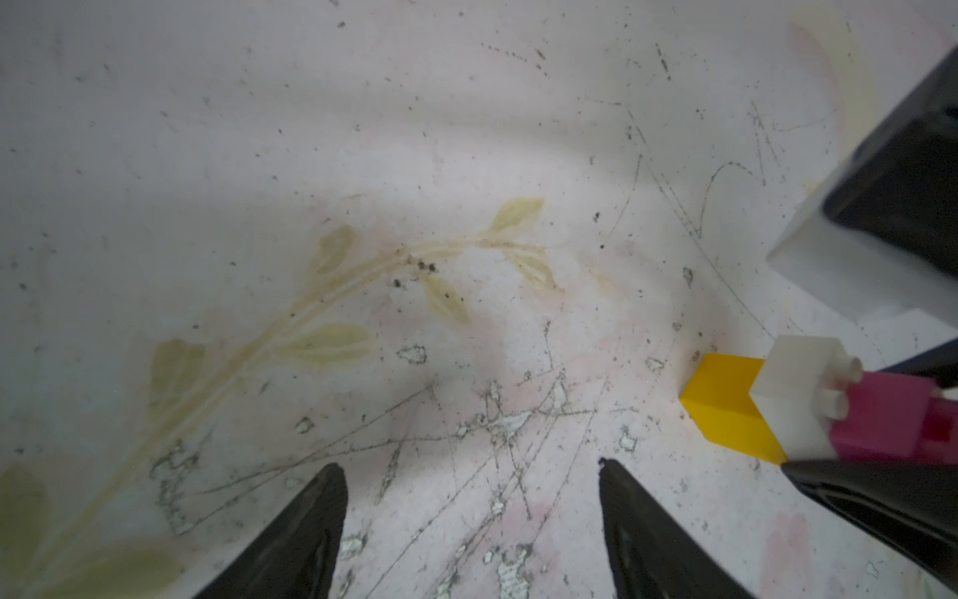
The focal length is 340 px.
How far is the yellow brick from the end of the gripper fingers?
13.0 centimetres
